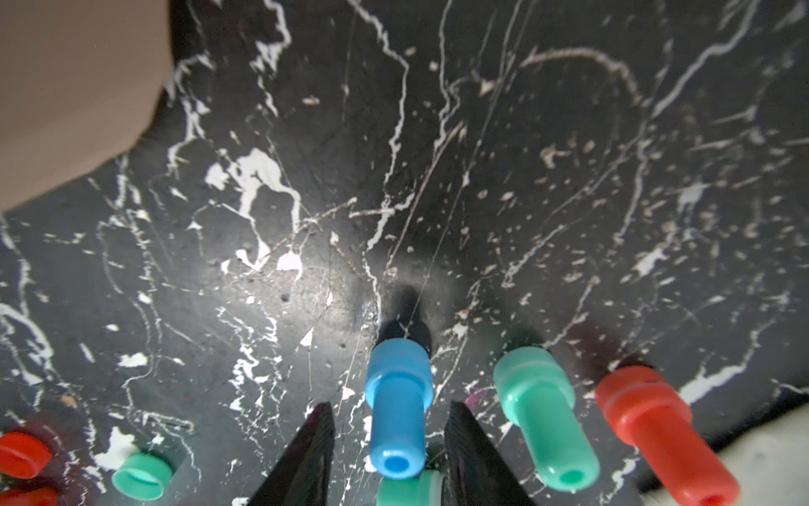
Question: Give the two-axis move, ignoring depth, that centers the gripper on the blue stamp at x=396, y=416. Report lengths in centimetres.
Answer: right 0.0 centimetres, up 0.7 centimetres

